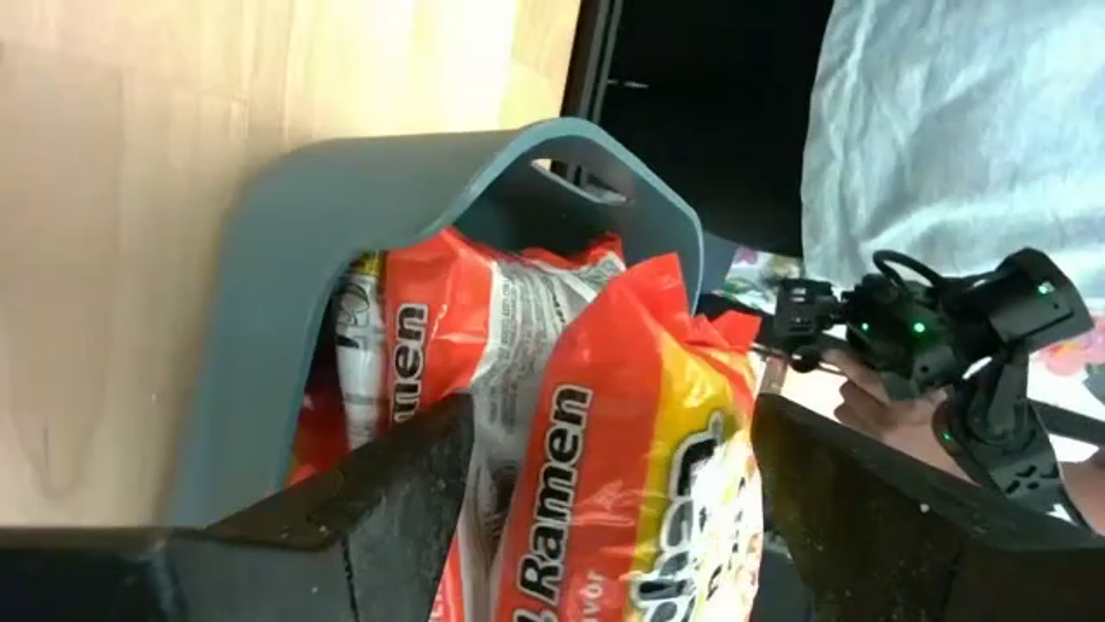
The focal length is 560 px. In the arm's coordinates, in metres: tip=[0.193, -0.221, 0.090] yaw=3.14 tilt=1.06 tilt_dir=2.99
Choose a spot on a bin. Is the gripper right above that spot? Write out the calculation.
Bin: pixel (347, 227)
Where the gripper would land: (609, 414)
Gap right in the picture ≈ -0.014 m
Gap up in the picture ≈ 0.035 m
Picture right, in the arm's axes = (cos(yaw), sin(yaw)) = (cos(3.14), sin(3.14)) = (-1.000, 0.002)
Picture up, in the arm's axes = (-sin(yaw), cos(yaw)) = (-0.002, -1.000)
Move = gap right · picture right + gap up · picture up = -0.014 · (-1.000, 0.002) + 0.035 · (-0.002, -1.000) = (0.014, -0.035) m
Target = tip + move = (0.193, -0.221) + (0.014, -0.035) = (0.207, -0.256) m
Distance to move = √(0.014² + (-0.035)²) = 0.038 m
Lined up (within 0.02 m)? 0.038 ≥ 0.02, so no
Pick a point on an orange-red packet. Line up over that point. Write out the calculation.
Orange-red packet: pixel (639, 467)
Where the gripper would land: (609, 414)
Gap right in the picture ≈ -0.011 m (as if seen from straight overhead; perspective puts the point's pixel right of the landing spot)
Gap up in the picture ≈ 0.000 m
Picture right, in the arm's axes = (cos(yaw), sin(yaw)) = (cos(3.14), sin(3.14)) = (-1.000, 0.002)
Picture up, in the arm's axes = (-sin(yaw), cos(yaw)) = (-0.002, -1.000)
Move = gap right · picture right + gap up · picture up = -0.011 · (-1.000, 0.002) + 0.000 · (-0.002, -1.000) = (0.011, 0.000) m
Target = tip + move = (0.193, -0.221) + (0.011, 0.000) = (0.204, -0.221) m
Distance to move = √(0.011² + 0.000²) = 0.011 m
Lined up to begin with (within 0.02 m)? 0.011 < 0.02, so yes
